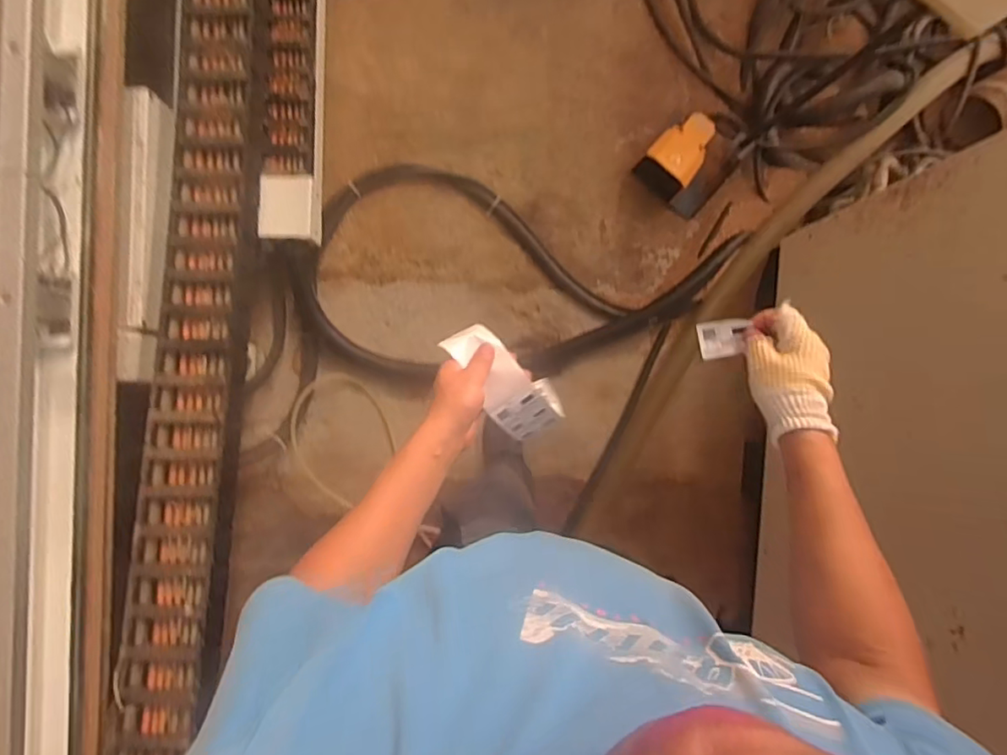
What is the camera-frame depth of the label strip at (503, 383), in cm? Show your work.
Edge pixels: (468, 327), (541, 430)
True size parallel to the image plane ≈ 15.0 cm
Apparent size = √((541 − 468)² + (430 − 327)²) = 126 px
Focal length ≈ 560 px
Depth = focal length × true size / apparent size = 560 × 15.0 / 126 = 66.7 cm
